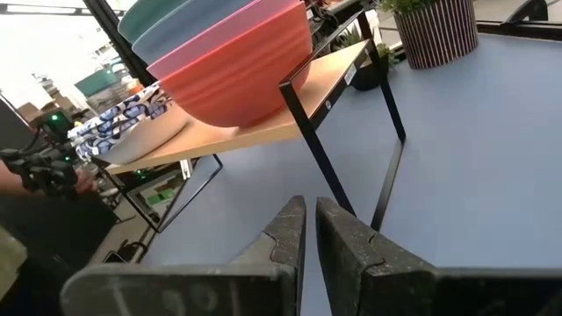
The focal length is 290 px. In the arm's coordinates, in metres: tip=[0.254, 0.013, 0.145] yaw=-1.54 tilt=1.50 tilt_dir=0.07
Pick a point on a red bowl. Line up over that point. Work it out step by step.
Red bowl: pixel (237, 79)
Going straight down, the gripper lands: below the image
Error right in the image ≈ -0.033 m
Error up in the image ≈ 0.146 m
Image right, in the arm's axes = (cos(yaw), sin(yaw)) = (cos(-1.54), sin(-1.54)) = (0.031, -1.000)
Image up, in the arm's axes = (-sin(yaw), cos(yaw)) = (1.000, 0.031)
Move = error right × image right + error up × image up = -0.033 × (0.031, -1.000) + 0.146 × (1.000, 0.031) = (0.145, 0.038) m
New position = tip + move = (0.254, 0.013) + (0.145, 0.038) = (0.399, 0.051) m
Length of the move = √(0.145² + 0.038²) = 0.150 m
Already lined up (within 0.02 m)? 0.150 ≥ 0.02, so no
